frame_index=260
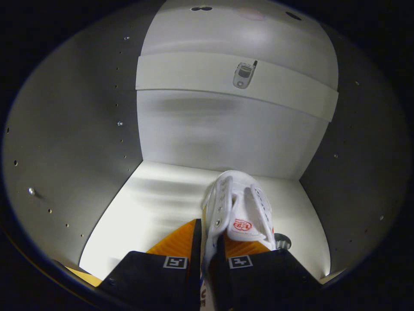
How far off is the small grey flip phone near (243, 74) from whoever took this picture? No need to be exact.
around 168 millimetres
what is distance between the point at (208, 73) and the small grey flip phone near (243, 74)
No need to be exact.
around 50 millimetres
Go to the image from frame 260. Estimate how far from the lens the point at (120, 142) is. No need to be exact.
around 186 millimetres
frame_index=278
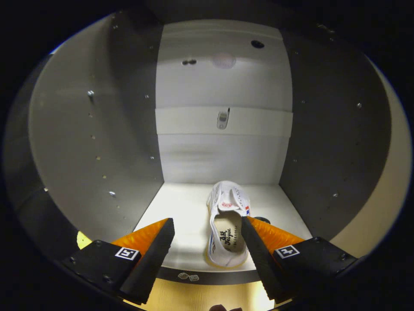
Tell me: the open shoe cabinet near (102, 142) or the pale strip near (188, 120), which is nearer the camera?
the open shoe cabinet
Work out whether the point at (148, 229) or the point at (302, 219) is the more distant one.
the point at (302, 219)
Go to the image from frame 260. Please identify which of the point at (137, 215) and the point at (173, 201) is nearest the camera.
the point at (137, 215)
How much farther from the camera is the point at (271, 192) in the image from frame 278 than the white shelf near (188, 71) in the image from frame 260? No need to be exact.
177 millimetres
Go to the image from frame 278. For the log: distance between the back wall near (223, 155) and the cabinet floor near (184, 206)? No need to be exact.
around 175 millimetres
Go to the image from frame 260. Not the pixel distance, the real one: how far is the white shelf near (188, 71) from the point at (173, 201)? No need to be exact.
around 219 millimetres
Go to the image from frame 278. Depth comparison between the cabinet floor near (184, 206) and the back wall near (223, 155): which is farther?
the back wall
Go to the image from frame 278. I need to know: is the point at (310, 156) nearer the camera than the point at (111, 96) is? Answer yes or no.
no
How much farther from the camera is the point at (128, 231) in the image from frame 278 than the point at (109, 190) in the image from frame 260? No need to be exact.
27 millimetres
